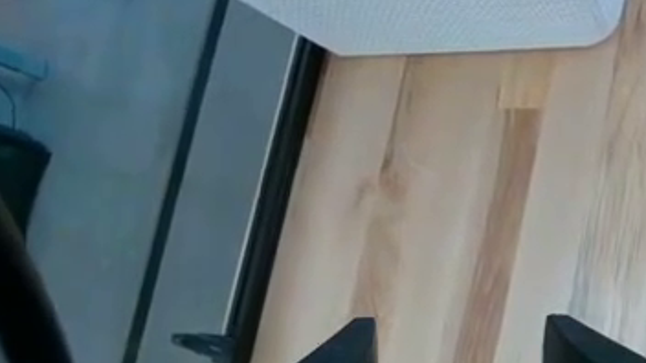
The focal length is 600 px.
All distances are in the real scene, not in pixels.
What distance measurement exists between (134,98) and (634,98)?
2285 millimetres

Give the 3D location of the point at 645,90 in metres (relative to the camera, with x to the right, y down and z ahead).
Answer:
(0.213, -0.062, 0.375)

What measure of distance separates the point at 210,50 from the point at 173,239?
68.4cm

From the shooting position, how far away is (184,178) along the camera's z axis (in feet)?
6.919

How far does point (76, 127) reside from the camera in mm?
2672

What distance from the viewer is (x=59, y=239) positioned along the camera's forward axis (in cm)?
250.9

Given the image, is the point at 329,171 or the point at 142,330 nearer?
the point at 329,171

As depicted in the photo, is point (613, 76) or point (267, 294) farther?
point (267, 294)

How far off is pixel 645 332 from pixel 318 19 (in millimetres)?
327

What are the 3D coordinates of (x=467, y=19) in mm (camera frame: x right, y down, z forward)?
(100, -112, 413)

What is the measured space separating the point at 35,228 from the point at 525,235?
2.611 m

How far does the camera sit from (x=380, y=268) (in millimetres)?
467

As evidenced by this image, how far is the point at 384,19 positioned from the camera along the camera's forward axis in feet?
1.469

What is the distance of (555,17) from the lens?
378 millimetres

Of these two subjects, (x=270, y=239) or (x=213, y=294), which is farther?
(x=213, y=294)

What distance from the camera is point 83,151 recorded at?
2.583 m

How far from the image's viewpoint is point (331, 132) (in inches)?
21.27

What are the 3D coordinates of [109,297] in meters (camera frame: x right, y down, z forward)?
(-0.744, 0.416, 2.191)

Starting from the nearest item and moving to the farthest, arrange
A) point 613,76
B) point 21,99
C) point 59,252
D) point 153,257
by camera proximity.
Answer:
point 613,76 < point 153,257 < point 59,252 < point 21,99

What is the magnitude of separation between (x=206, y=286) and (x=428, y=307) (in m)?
1.542

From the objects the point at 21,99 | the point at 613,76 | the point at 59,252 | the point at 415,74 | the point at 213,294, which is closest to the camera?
the point at 613,76

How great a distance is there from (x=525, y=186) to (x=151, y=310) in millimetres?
1813

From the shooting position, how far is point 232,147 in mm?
2003
